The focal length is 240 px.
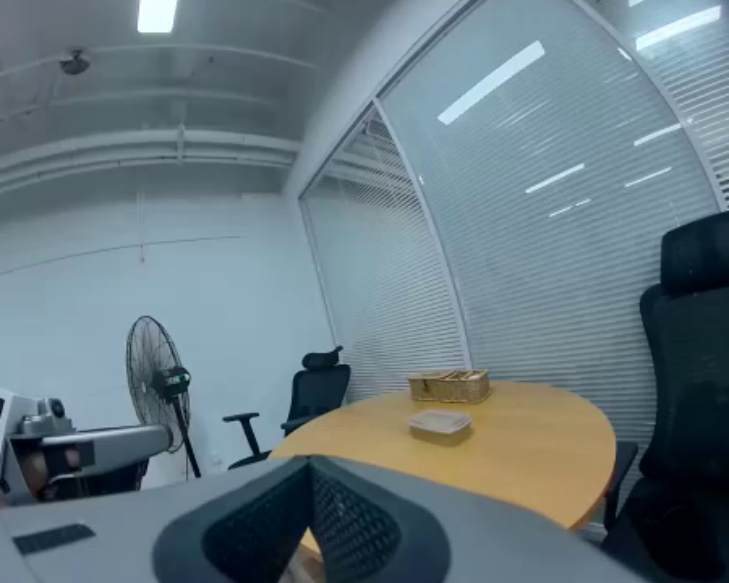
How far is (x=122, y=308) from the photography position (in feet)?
4.250

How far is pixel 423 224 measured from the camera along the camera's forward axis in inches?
51.87

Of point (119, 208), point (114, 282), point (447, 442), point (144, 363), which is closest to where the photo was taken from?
point (447, 442)

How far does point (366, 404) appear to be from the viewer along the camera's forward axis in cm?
110.5

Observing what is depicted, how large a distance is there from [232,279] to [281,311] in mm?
503

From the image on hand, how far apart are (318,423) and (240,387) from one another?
1.055 m

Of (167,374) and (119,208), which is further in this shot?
(119,208)

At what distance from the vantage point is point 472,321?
3.797ft

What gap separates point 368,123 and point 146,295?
2.037 meters

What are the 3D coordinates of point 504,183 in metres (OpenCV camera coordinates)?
(0.595, -0.455, 0.987)

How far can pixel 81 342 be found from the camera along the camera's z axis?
3.397 feet

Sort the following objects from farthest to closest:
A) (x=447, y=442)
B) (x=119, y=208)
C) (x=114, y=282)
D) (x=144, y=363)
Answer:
(x=119, y=208), (x=114, y=282), (x=144, y=363), (x=447, y=442)

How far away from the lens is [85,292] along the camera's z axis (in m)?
1.140

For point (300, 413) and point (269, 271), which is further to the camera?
point (269, 271)

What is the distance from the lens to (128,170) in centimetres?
158.4

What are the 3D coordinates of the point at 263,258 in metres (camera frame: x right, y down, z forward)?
(-0.887, -0.317, 2.065)

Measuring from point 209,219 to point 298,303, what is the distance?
1134mm

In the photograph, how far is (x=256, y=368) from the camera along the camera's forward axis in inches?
68.50

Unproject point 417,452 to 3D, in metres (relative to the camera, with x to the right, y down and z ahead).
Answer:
(0.156, 0.412, 0.568)

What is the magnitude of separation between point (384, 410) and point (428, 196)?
1.051 m

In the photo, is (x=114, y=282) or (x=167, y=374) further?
(x=114, y=282)

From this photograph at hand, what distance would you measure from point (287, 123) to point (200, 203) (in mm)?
1174

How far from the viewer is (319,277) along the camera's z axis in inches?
82.72
